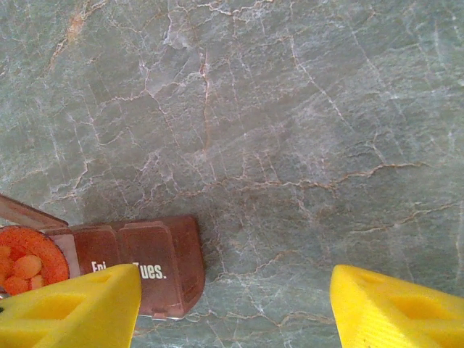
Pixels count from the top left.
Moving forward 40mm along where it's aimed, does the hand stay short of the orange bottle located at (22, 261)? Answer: No
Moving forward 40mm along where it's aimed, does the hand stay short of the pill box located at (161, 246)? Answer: No
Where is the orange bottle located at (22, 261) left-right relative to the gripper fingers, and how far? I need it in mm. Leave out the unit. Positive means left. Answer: 89
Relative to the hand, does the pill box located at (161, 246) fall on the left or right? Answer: left
